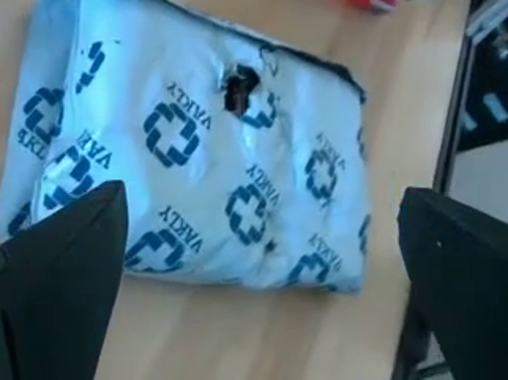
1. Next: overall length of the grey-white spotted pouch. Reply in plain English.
Roughly 18.5 centimetres.
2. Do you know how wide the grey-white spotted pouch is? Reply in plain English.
Something like 11.6 centimetres.
